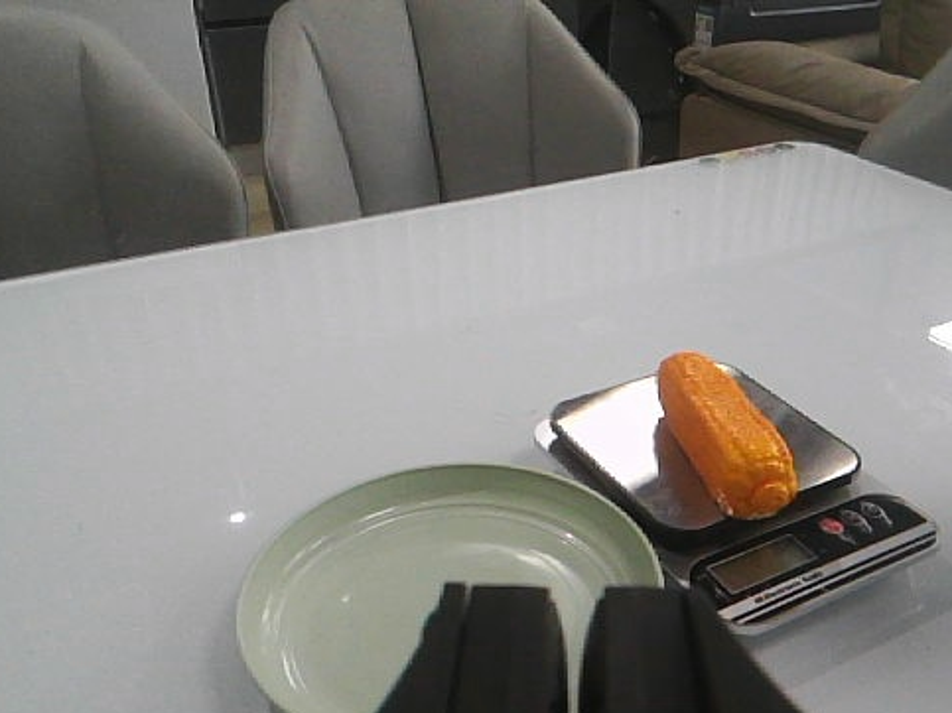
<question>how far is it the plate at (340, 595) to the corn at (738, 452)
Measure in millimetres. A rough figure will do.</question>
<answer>208 mm</answer>
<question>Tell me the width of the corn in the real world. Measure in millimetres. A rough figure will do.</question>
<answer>43 mm</answer>
